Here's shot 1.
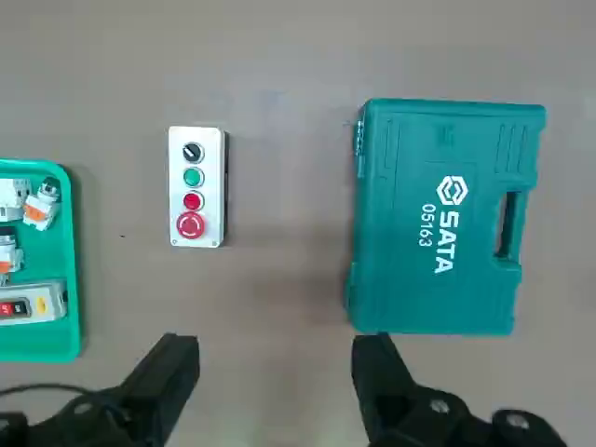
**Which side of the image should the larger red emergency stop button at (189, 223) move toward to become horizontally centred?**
right

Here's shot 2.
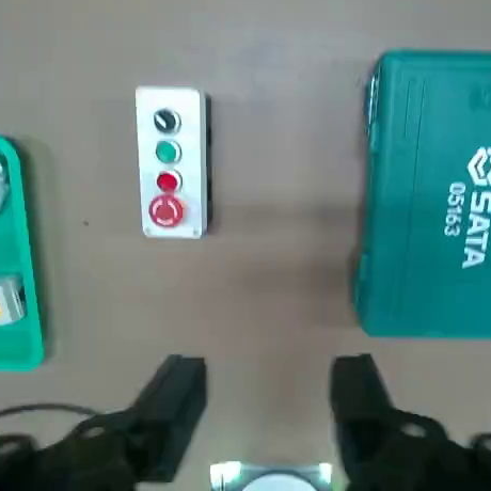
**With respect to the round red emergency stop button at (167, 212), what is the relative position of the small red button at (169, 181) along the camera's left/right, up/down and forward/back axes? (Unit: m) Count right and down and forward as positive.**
+0.003, -0.035, -0.002

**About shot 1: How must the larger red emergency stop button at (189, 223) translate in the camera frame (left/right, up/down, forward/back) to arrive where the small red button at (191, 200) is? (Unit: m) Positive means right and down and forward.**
+0.002, -0.032, +0.002

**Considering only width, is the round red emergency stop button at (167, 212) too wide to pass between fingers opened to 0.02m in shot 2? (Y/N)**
Y

